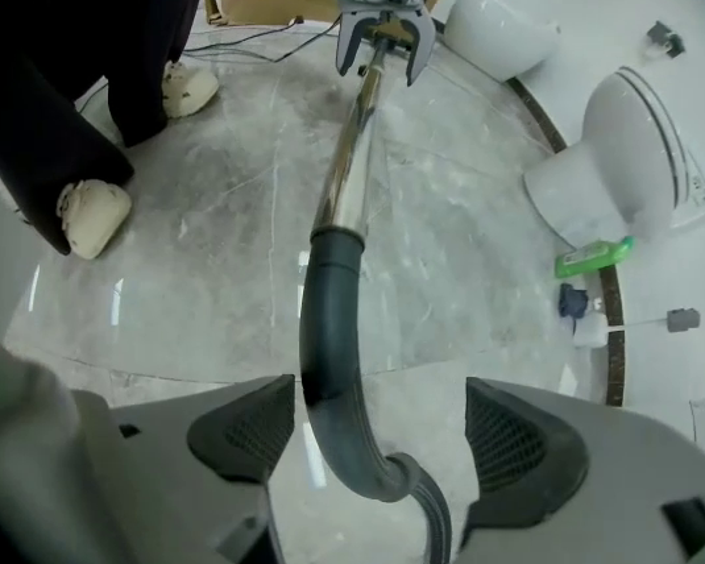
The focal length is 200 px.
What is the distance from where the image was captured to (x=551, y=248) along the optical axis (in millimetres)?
423

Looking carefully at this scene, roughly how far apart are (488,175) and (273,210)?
1.636ft

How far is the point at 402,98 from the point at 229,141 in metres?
0.42

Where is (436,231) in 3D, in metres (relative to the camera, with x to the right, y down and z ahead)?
(0.143, -0.087, 0.315)

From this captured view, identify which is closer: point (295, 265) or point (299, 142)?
point (295, 265)

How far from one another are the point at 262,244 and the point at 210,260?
0.233ft

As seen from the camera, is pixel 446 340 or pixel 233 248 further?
pixel 446 340

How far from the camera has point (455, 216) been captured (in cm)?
33.4

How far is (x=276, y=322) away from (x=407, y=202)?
272mm

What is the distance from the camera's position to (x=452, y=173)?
0.36 m

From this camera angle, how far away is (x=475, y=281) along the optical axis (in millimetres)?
314

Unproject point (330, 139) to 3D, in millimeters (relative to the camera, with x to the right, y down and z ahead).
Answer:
(-44, -249, 304)

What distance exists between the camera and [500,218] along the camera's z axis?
0.37 meters

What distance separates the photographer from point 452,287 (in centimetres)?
29.9

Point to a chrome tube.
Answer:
(349,153)

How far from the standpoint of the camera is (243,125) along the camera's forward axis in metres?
0.27

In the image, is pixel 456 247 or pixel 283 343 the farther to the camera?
pixel 456 247

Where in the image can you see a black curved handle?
(326, 335)

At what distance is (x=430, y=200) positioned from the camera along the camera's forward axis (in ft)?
1.07
